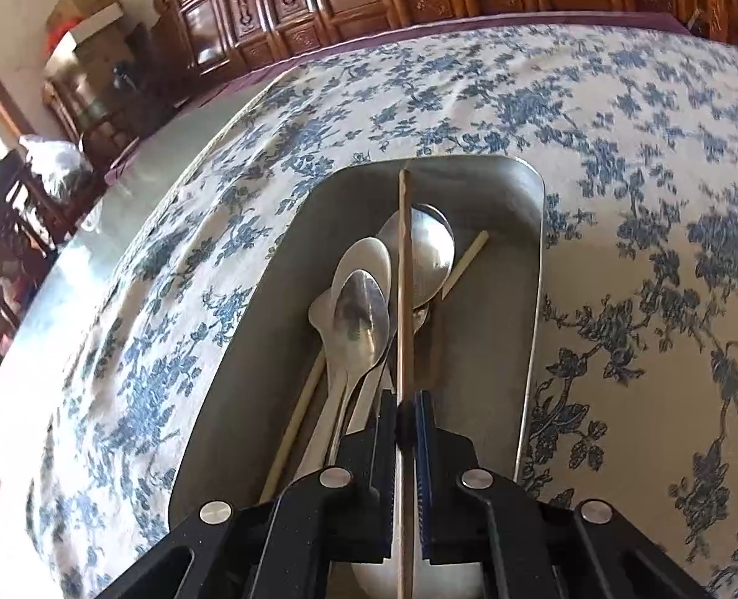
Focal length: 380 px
Distance of the pale chopstick located at (463, 267) from the lens? Report lengths in cm.
Answer: 20.0 cm
Let me know the depth of the brown wooden chopstick located at (404, 276). Report lengths in cm.
Answer: 14.9 cm
Need depth of the point at (581, 472) from the camera. Report lengths in cm.
Answer: 12.4 cm
How far from the camera would you say the point at (118, 127) is? Report lengths in cm.
Answer: 131.5 cm
What's the range from the camera to the point at (461, 521)? Report lengths in cm.
Answer: 6.8 cm
What's the depth to the point at (302, 461)? Report lengths in cm.
Answer: 15.6 cm
How far does the point at (484, 449) lie from the point of view of this shot? Report lengths in cm.
Answer: 14.6 cm
Is it the point at (644, 329) or the point at (115, 475) that's closer to the camera?
Answer: the point at (644, 329)
